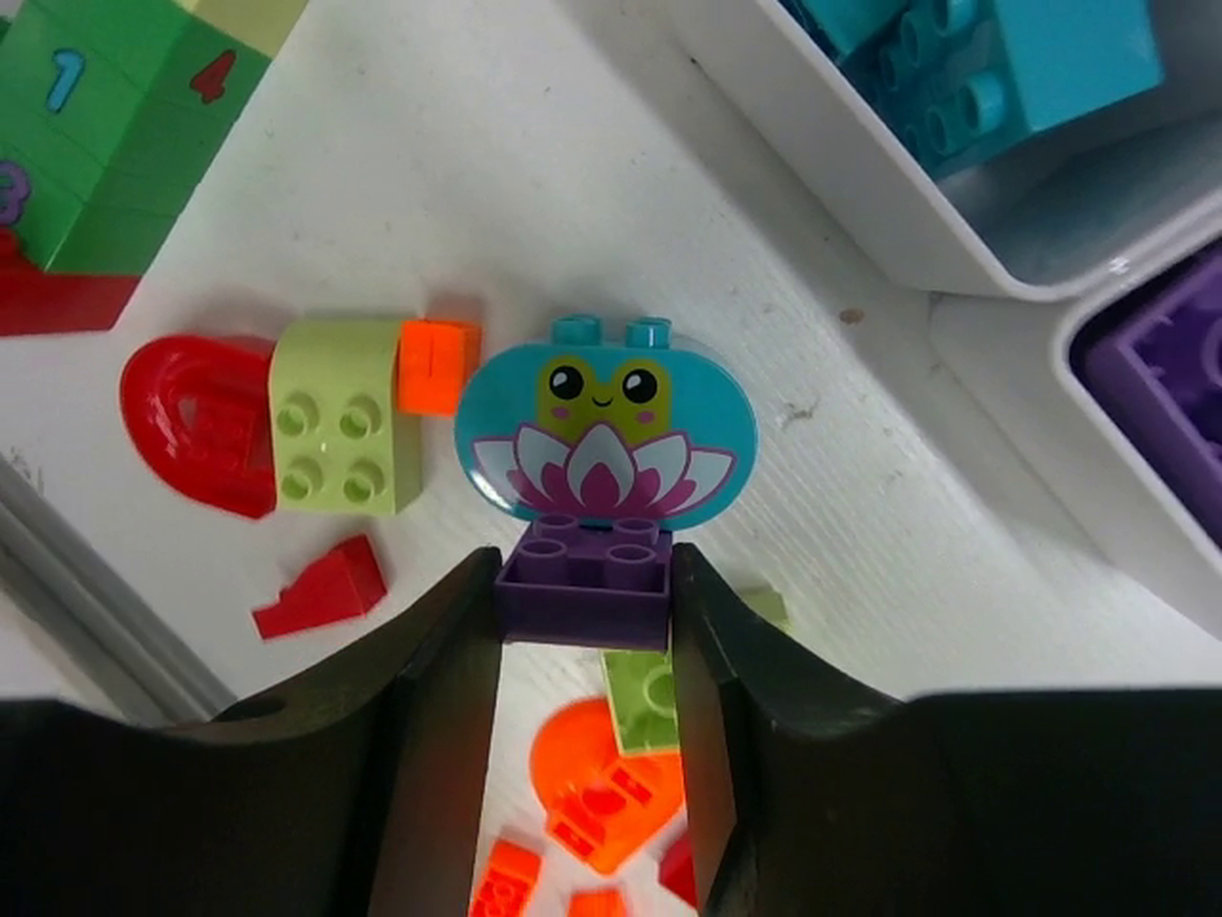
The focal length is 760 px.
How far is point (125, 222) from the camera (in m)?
0.18
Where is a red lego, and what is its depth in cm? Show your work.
Location: (340, 583)
Opposite edges: (256, 627), (377, 566)
Span in the image = √((377 - 256)² + (627 - 566)²) = 136 px
Actual span ≈ 3.6 cm
Distance from the camera = focal length · actual span / span in the image = 760 · 3.6 / 136 = 20.1 cm
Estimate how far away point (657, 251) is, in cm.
18.6
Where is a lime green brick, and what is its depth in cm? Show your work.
Location: (346, 449)
Opposite edges: (341, 322), (347, 513)
Span in the image = √((347 - 341)² + (513 - 322)²) = 191 px
Actual span ≈ 4.8 cm
Distance from the camera = focal length · actual span / span in the image = 760 · 4.8 / 191 = 19.1 cm
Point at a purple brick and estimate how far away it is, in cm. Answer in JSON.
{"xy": [579, 587], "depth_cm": 14.1}
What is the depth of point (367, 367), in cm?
18.3
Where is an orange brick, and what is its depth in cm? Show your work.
Location: (440, 352)
Opposite edges: (437, 415), (441, 322)
Span in the image = √((441 - 437)² + (415 - 322)²) = 93 px
Actual span ≈ 2.3 cm
Distance from the camera = focal length · actual span / span in the image = 760 · 2.3 / 93 = 18.8 cm
